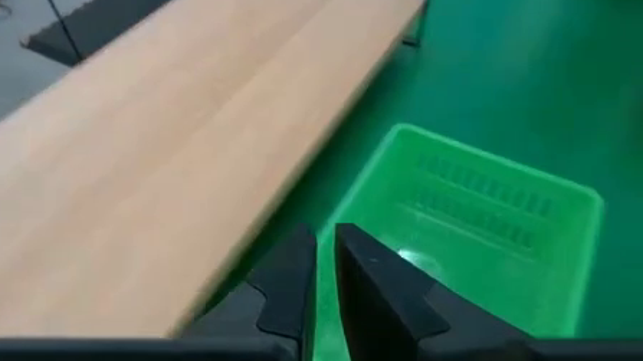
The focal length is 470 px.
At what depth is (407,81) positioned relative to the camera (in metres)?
0.408

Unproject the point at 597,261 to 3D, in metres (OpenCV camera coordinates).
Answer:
(0.165, 0.048, 0.297)

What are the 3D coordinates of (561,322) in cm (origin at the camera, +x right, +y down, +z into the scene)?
(10.3, 6.1, 21.3)

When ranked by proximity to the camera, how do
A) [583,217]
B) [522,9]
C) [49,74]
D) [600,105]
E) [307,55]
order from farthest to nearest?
[49,74]
[522,9]
[600,105]
[307,55]
[583,217]

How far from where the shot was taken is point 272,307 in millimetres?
66

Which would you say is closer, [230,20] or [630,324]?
[630,324]

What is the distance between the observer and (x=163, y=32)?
360mm

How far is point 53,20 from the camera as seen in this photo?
2167 mm

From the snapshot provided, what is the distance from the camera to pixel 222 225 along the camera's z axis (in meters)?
0.245

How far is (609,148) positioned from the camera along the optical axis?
35.9cm

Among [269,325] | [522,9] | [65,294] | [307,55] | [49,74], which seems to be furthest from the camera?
[49,74]

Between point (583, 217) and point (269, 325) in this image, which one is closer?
point (269, 325)

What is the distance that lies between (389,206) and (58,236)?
0.196m

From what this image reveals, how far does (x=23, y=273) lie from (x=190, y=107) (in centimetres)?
14.1

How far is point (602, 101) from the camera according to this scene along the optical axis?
394 mm

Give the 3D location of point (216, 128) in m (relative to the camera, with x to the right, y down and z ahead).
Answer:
(-0.067, -0.033, 0.291)

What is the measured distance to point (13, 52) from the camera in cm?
199.4

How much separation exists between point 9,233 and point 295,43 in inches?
9.12

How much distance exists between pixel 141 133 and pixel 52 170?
5.7 cm

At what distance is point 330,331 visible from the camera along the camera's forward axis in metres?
0.261

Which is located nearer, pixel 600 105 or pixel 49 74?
pixel 600 105

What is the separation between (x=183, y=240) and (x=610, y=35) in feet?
1.445
